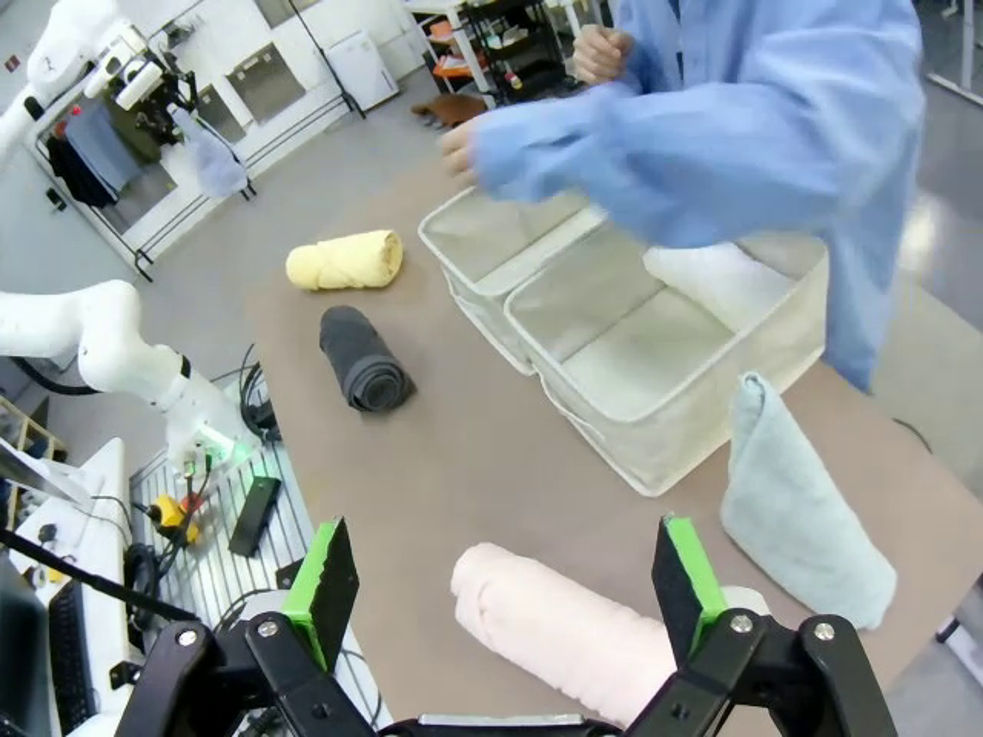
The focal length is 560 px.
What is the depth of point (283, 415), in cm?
82.0
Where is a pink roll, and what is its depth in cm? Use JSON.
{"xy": [578, 641], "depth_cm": 41.7}
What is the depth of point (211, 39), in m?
3.134
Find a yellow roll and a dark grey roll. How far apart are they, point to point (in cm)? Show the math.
Yellow roll: at (366, 260), depth ≈ 86.9 cm
Dark grey roll: at (374, 383), depth ≈ 69.2 cm
Gap across the image ≈ 20.4 cm
Depth gap = 86.9 − 69.2 = 17.7 cm
Straight-line distance = √(gap across the image² + depth gap²) = √(20.4² + 17.7²) = 27.0 cm
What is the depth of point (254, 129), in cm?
374.7
